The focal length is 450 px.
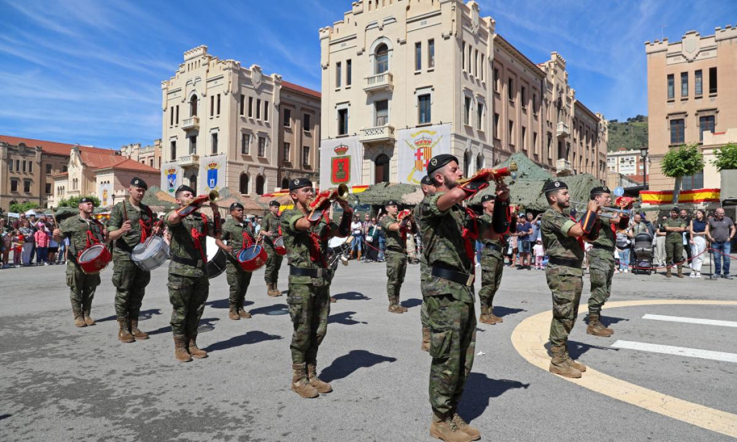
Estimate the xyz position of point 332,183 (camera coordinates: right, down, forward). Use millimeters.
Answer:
(-2798, -2942, 35250)

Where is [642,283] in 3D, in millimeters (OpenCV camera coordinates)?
(7777, 1768, 12836)

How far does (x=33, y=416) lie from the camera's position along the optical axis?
4.09m

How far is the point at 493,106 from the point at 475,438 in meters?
34.8

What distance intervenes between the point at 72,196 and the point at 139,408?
7696 cm

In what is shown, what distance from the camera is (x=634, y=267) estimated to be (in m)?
15.2

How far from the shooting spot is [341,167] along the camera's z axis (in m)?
35.1

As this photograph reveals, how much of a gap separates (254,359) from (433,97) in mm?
27539

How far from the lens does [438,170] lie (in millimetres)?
3736

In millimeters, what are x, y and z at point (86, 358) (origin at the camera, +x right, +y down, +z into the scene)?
(-3641, 1783, 5852)

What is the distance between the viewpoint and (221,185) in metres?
42.7

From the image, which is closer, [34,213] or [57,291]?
[57,291]

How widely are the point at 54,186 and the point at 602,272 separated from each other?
90921 mm

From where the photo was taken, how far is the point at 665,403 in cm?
428

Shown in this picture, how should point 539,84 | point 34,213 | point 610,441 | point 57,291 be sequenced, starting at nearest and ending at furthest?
point 610,441, point 57,291, point 34,213, point 539,84

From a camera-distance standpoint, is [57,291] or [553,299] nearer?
[553,299]

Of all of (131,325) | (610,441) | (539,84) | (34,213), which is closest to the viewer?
(610,441)

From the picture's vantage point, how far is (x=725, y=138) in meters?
35.4

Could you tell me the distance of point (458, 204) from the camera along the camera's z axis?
13.0 ft

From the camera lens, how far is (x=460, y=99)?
30781 millimetres

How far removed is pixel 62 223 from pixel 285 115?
4116 centimetres

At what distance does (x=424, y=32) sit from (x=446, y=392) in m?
31.1

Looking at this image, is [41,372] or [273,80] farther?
[273,80]
